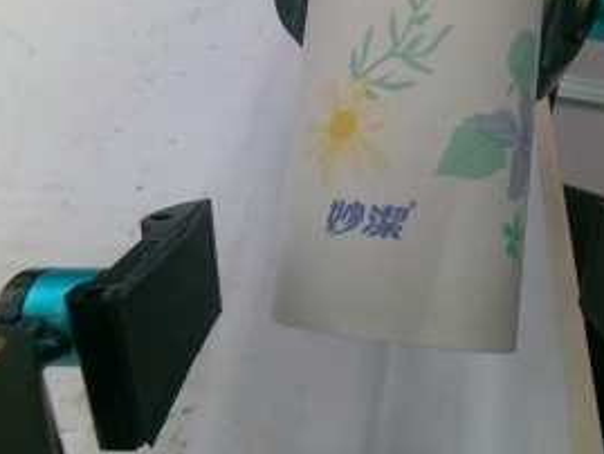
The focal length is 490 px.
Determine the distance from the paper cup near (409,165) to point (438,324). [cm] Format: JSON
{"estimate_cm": 3.1}
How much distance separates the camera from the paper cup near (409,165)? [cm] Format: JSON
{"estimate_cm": 9.5}
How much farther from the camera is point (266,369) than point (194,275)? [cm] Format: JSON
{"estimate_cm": 9.6}
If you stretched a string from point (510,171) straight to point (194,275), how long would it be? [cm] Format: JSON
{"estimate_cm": 6.7}
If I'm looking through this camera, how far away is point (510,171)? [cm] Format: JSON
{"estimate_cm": 9.7}
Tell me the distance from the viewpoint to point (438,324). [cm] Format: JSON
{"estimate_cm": 9.0}
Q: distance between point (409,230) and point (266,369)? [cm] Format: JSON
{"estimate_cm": 12.0}
